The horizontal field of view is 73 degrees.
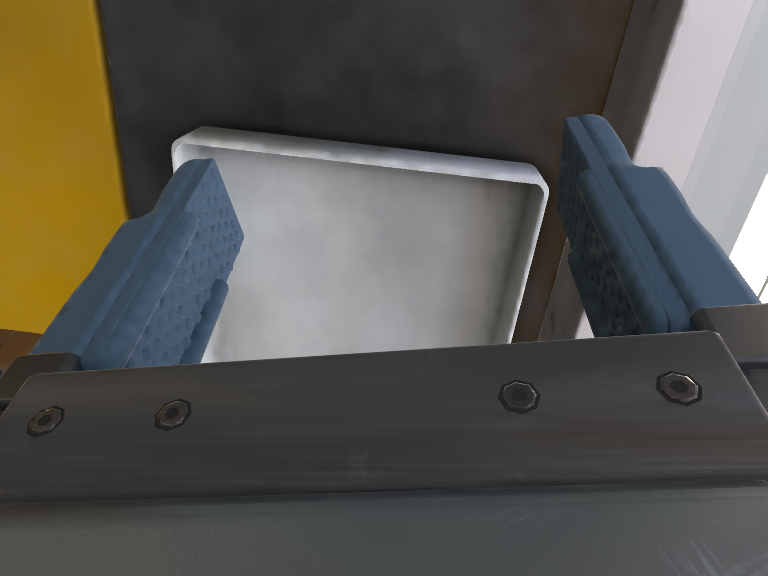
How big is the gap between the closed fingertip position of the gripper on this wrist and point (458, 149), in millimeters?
162

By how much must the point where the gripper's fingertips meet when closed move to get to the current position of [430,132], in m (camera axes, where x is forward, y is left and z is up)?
(0.145, -0.025, 0.058)

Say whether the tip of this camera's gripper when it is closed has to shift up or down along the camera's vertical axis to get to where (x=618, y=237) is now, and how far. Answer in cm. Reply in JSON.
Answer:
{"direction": "down", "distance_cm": 2.1}

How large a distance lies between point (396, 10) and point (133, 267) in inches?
8.58

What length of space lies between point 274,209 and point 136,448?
26.9 centimetres

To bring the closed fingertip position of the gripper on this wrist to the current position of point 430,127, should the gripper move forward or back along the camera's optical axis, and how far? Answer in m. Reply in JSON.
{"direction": "forward", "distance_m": 0.144}

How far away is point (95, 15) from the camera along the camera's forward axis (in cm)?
28.1

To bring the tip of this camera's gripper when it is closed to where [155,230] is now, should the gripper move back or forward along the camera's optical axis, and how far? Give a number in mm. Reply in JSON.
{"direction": "back", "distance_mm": 30}

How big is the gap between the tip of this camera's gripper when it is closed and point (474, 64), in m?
0.162

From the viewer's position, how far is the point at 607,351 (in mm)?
65

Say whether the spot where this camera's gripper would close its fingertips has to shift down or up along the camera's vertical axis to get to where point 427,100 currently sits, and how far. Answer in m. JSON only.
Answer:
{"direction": "up", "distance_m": 0.073}

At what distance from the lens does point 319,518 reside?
0.053 m

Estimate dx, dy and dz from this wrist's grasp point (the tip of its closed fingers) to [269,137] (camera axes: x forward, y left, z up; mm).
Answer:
(140, 65, 53)

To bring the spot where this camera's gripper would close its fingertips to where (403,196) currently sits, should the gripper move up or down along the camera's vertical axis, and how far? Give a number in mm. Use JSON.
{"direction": "up", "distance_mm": 24}

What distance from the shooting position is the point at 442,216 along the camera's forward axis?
31.6cm

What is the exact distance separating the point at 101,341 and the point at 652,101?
0.869 feet

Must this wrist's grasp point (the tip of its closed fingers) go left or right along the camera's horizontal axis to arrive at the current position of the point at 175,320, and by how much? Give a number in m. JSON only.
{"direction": "left", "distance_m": 0.048}

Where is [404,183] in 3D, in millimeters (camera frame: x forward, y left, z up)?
(308, -12, 61)

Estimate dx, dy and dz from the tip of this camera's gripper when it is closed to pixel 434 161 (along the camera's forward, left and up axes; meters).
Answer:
(0.129, -0.026, 0.037)

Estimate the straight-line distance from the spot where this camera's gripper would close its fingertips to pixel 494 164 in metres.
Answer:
0.153
